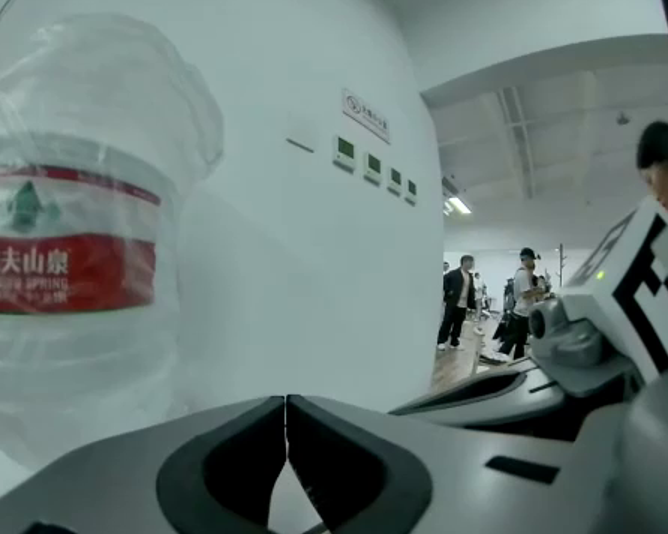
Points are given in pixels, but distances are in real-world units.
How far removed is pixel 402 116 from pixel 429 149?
9.79 inches

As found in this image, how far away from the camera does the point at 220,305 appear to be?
36.7cm

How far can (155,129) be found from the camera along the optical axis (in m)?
0.13

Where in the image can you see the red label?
(63,288)

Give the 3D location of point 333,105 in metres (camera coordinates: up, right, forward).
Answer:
(0.462, 0.014, 0.594)

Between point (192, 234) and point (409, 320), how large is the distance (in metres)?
0.79

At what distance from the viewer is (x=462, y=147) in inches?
128.66

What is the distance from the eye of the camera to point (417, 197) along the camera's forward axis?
35.78 inches

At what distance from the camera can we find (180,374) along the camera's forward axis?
0.996 ft

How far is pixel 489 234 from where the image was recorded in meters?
4.64

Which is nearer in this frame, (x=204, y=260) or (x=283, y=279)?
(x=204, y=260)

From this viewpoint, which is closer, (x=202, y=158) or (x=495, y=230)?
(x=202, y=158)

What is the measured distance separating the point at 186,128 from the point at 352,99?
0.68 metres

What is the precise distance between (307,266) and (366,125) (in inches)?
20.56

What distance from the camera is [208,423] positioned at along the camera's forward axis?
0.06m

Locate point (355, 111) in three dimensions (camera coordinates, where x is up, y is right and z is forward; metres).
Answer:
(0.487, 0.083, 0.662)

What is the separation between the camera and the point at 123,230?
0.12m

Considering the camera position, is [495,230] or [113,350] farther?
[495,230]
